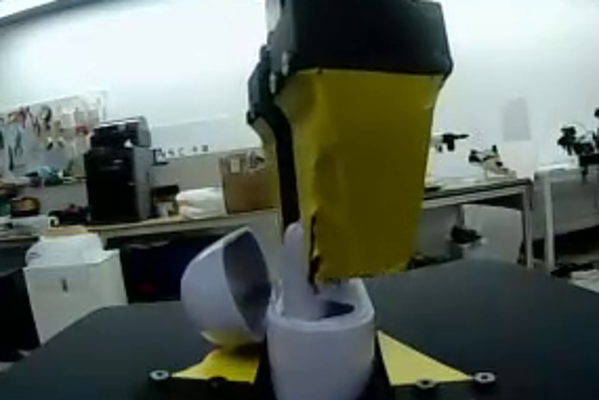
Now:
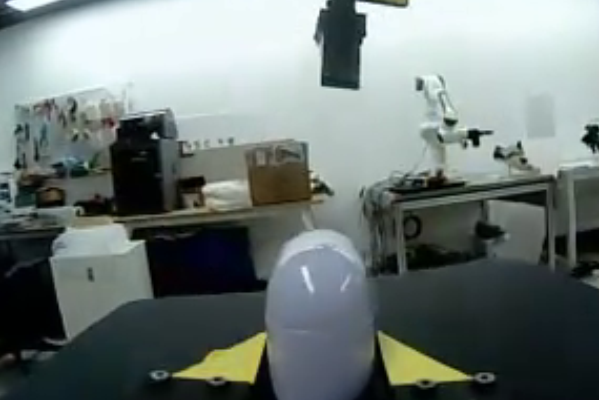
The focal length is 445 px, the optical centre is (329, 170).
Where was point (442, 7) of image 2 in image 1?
hidden
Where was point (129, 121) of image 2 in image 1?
[103, 129]
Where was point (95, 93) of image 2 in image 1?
[70, 101]
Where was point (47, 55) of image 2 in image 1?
[21, 63]
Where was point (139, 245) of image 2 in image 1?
[114, 254]
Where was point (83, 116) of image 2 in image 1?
[57, 125]
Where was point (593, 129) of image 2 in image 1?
[569, 131]
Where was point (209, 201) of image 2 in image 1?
[183, 208]
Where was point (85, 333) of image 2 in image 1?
[59, 337]
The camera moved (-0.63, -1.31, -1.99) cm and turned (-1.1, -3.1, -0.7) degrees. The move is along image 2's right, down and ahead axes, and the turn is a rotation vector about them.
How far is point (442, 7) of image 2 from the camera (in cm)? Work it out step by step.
Match in image 1: hidden, so can't triangulate
Depth by eye ≈ 312.1 cm
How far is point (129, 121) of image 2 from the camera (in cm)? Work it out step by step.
Match in image 1: (103, 129)
Lens distortion: too large to triangulate
Depth by eye ≈ 268.2 cm
